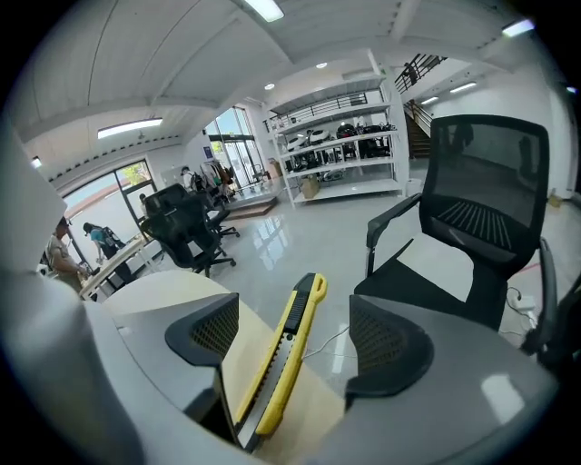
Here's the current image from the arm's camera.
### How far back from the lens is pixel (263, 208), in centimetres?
300.2

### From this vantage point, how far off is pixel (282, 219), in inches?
93.6

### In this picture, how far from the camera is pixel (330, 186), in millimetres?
2663

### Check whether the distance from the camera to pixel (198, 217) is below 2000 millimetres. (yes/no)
yes

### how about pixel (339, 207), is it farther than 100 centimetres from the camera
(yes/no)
yes

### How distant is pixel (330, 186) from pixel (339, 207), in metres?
0.704

